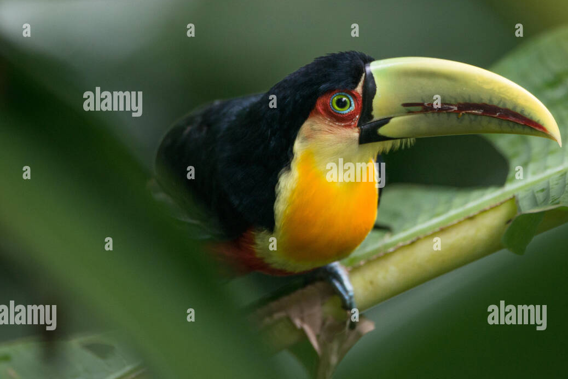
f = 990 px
**The toucan less wide than 270 mm?
A. Yes B. No**
A

**What's the distance to the toucan from the camera position?
A. 142 mm B. 956 mm C. 268 mm D. 507 mm**
D

**Taking depth into account, what's the distance between the green leaf at pixel (552,170) and the toucan at pixel (312,133)?
A. 67 mm B. 126 mm**
B

